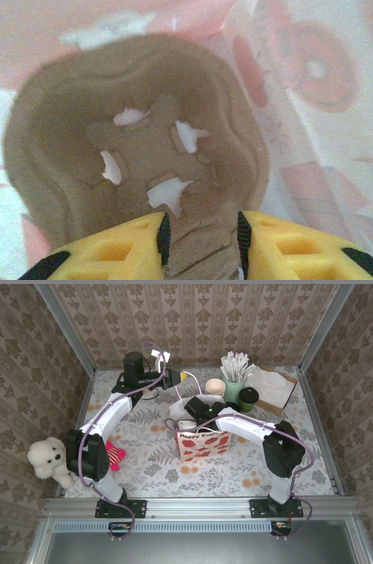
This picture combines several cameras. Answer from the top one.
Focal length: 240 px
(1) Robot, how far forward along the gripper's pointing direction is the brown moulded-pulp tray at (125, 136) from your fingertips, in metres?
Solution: The brown moulded-pulp tray at (125, 136) is 0.078 metres ahead.
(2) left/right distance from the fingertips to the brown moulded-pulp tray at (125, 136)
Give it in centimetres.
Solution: About 5.2 centimetres left.
